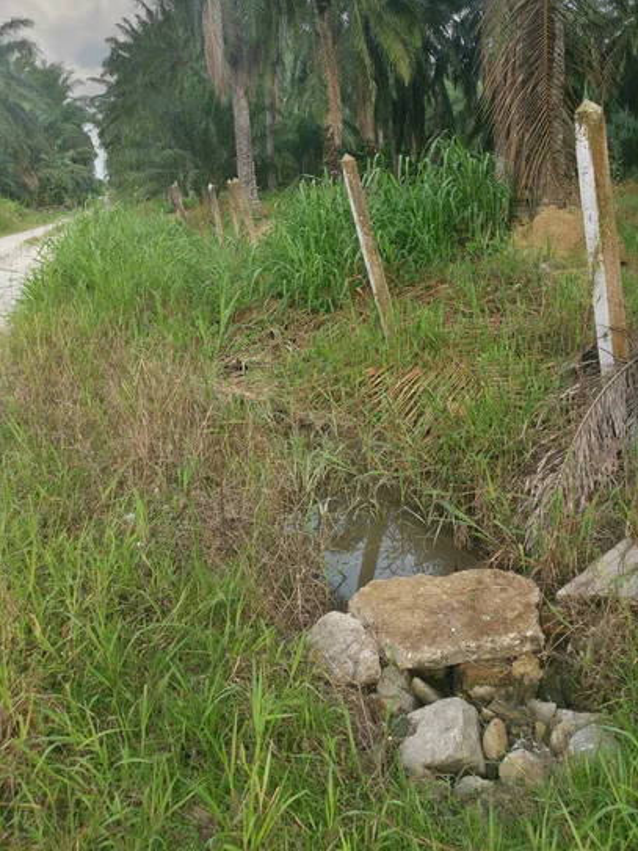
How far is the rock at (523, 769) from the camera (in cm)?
189.6
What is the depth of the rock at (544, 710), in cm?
216.2
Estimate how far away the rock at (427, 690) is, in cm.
230.1
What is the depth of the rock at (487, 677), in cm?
233.8
